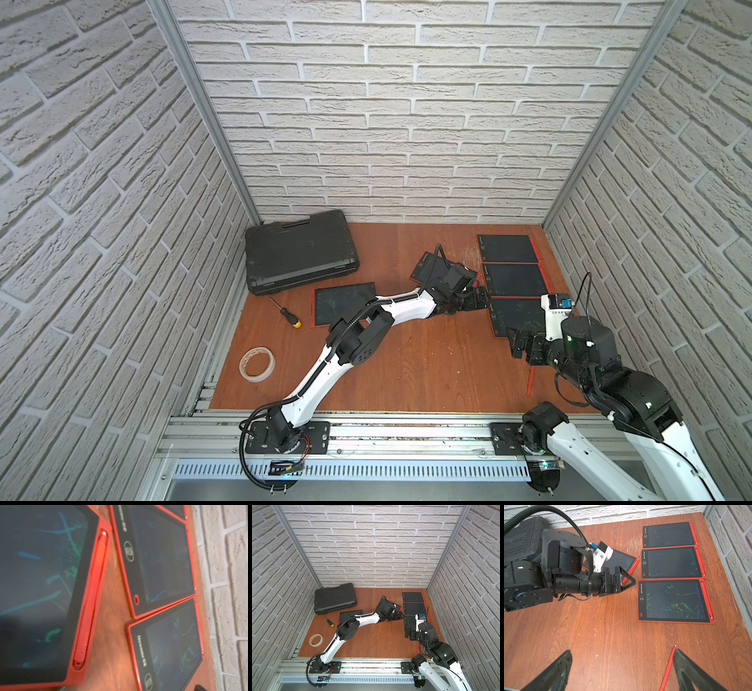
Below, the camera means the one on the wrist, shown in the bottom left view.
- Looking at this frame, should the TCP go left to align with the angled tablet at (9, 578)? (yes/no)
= Yes
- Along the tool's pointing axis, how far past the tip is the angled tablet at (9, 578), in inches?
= 0.6
